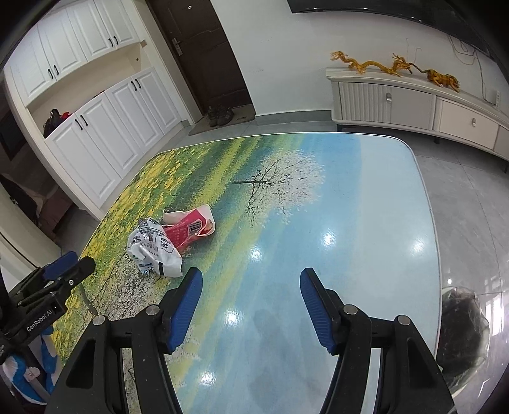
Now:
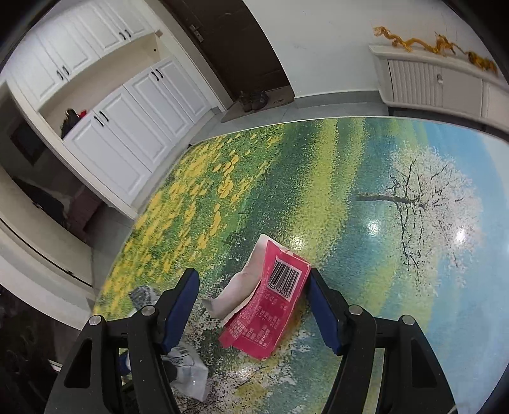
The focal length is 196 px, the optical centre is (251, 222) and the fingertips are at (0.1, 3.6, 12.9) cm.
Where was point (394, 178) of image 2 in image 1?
[259, 171]
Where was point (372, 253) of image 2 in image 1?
[230, 208]
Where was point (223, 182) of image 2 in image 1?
[168, 179]
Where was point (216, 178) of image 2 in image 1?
[165, 177]
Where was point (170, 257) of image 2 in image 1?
[131, 223]
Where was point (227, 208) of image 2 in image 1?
[167, 193]
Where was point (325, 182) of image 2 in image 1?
[219, 176]
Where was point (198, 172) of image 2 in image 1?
[155, 174]
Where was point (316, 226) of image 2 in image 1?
[206, 198]
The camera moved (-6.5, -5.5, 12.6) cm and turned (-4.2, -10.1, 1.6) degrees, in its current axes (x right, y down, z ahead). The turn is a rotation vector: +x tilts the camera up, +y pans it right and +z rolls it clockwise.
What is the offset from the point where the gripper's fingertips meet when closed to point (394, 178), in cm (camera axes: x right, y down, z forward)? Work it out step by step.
In image 1: (259, 171)
Lens distortion: too large to triangulate
Depth by eye ≈ 12.8 cm
Right of the camera ≈ 11.9 cm
Down from the camera ≈ -3.6 cm
Offset = (right, down, depth) - fingertips = (11.9, -3.6, 12.8) - (0.1, 3.6, 12.9) = (11.8, -7.2, -0.1) cm
Between the fingers? no
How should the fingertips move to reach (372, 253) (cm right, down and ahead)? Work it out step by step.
In image 1: (230, 208)
Lens distortion: too large to triangulate
Depth by eye ≈ 11.1 cm
Right of the camera ≈ 8.0 cm
Down from the camera ≈ 2.1 cm
Offset = (right, down, depth) - fingertips = (8.0, 2.1, 11.1) - (0.1, 3.6, 12.9) = (7.9, -1.5, -1.8) cm
Between the fingers? no
